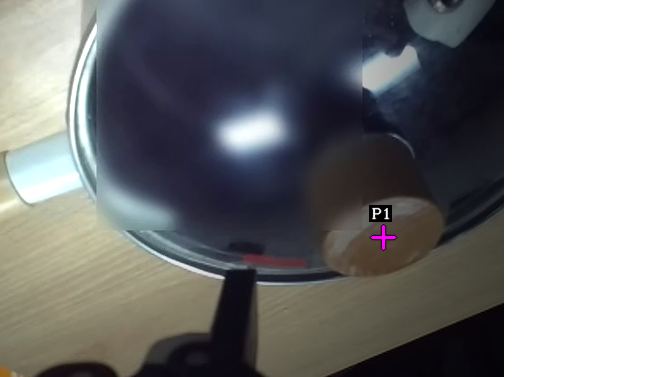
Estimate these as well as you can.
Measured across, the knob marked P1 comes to 1.3 in.
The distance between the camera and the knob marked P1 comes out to 7.1 in.
